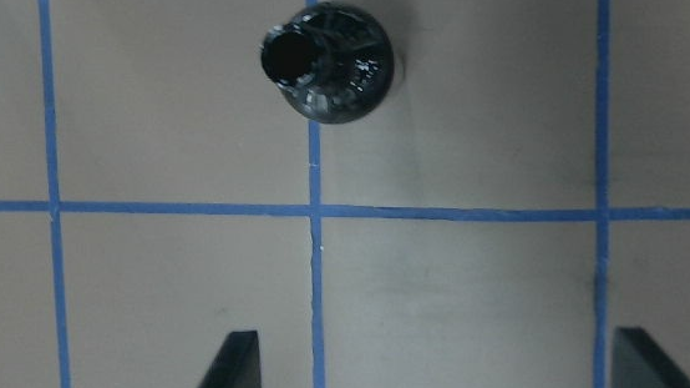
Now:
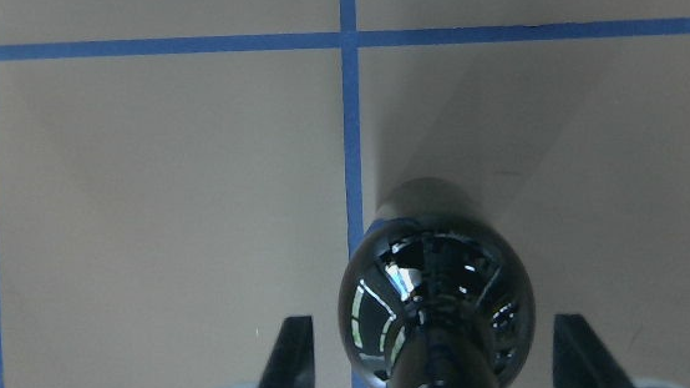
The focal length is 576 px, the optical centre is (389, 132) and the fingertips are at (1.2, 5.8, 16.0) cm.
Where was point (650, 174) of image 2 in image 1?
[531, 30]
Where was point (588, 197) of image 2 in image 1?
[484, 48]
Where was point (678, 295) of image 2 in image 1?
[548, 122]
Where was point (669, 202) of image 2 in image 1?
[544, 52]
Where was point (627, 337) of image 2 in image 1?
[510, 153]
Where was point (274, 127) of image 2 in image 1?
out of view
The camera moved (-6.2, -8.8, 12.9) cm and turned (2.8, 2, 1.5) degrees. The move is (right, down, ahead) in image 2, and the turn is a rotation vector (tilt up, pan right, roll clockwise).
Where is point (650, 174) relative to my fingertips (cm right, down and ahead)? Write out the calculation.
Same point in image 1: (531, 30)
Lens distortion: small
Without the rotation = (531, 30) rotated by (-2.8, -2, -1.5) degrees = (507, 56)
Parallax in x = 507 - 650 = -143 px
Pixels from centre = 507 - 389 = 118 px
Depth = (focal length * move right - pixels from centre * move ahead) / parallax = (576 * (-6.2) - 118 * 12.9) / (-143) = (-3571.2 - 1522.2) / (-143) = -5093.4 / (-143) = 35.6 cm
Right of the camera = (x - centre x) * depth / focal length = (650 - 389) * 35.6 / 576 = 16.1 cm
Down from the camera = (y - centre y) * depth / focal length = (174 - 132) * 35.6 / 576 = 2.6 cm
From the fingertips = (right, down, depth) - fingertips = (16.1, 2.6, 35.6) - (1.2, 5.8, 16.0) = (14.9, -3.2, 19.6) cm
Between the fingers? no
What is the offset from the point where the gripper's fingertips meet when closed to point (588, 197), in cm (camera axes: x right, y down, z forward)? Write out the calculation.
Same point in image 1: (484, 48)
Lens distortion: small
Without the rotation = (484, 48) rotated by (-2.8, -2, -1.5) degrees = (461, 75)
Parallax in x = 461 - 588 = -127 px
Pixels from centre = 461 - 389 = 72 px
Depth = (focal length * move right - pixels from centre * move ahead) / parallax = (576 * (-6.2) - 72 * 12.9) / (-127) = (-3571.2 - 928.8) / (-127) = -4500 / (-127) = 35.4 cm
Right of the camera = (x - centre x) * depth / focal length = (588 - 389) * 35.4 / 576 = 12.2 cm
Down from the camera = (y - centre y) * depth / focal length = (197 - 132) * 35.4 / 576 = 4.0 cm
From the fingertips = (right, down, depth) - fingertips = (12.2, 4.0, 35.4) - (1.2, 5.8, 16.0) = (11.0, -1.8, 19.4) cm
Between the fingers? no
